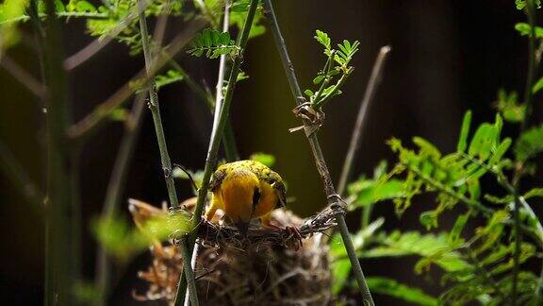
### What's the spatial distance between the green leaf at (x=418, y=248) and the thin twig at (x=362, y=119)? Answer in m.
0.125 meters

